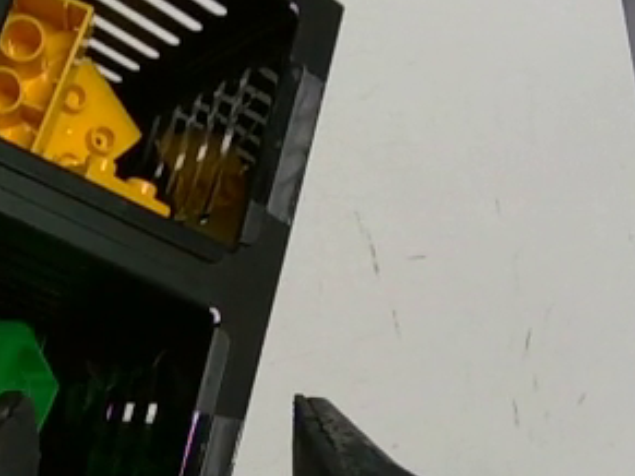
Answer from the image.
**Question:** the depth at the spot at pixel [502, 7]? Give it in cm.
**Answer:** 54.2 centimeters.

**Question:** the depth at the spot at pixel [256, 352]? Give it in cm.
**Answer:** 22.1 centimeters.

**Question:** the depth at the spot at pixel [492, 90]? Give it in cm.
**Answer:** 52.4 centimeters.

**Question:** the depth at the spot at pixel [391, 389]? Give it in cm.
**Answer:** 43.4 centimeters.

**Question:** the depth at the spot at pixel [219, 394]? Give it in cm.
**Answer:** 21.2 centimeters.

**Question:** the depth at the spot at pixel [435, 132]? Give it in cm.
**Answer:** 48.6 centimeters.

